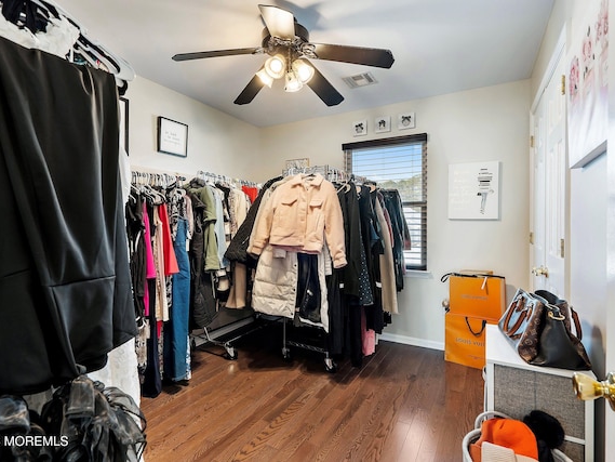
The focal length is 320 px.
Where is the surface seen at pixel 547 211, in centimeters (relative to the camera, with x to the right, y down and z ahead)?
(145, -12, 195)

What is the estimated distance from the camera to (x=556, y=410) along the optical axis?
1.21 meters

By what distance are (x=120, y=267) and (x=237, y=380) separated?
197 centimetres

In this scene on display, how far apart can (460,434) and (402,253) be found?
1513 millimetres

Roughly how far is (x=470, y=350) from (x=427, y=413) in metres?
0.92

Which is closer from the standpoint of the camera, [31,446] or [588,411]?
[31,446]

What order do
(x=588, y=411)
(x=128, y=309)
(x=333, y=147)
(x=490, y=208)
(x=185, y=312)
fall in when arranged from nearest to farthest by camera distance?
(x=128, y=309) < (x=588, y=411) < (x=185, y=312) < (x=490, y=208) < (x=333, y=147)

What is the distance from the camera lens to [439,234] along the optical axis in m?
3.10

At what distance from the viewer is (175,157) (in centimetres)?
306

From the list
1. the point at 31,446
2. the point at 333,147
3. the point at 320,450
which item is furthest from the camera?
the point at 333,147

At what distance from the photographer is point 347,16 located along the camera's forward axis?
1.94m

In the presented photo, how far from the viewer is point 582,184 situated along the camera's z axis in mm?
1323

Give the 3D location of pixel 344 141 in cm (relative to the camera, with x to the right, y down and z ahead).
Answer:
(41, -99, 356)

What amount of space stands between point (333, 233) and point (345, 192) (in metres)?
0.38

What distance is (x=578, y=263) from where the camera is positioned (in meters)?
1.35

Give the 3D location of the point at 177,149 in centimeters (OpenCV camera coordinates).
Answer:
(-123, -77, 306)

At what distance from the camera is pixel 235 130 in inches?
147

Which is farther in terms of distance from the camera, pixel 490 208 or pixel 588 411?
pixel 490 208

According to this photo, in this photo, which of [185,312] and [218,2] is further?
[185,312]

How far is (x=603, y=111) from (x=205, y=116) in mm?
3191

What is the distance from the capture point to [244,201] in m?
2.93

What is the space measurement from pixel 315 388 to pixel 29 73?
2322 millimetres

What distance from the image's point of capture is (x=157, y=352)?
2.19m
